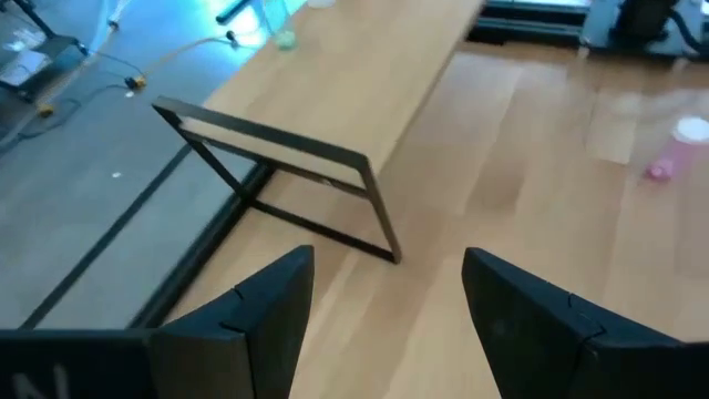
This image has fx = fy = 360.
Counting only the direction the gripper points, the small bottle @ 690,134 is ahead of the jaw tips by 224 millimetres.
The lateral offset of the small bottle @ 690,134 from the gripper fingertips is 287 millimetres right.
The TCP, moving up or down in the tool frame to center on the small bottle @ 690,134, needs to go 5 millimetres up.
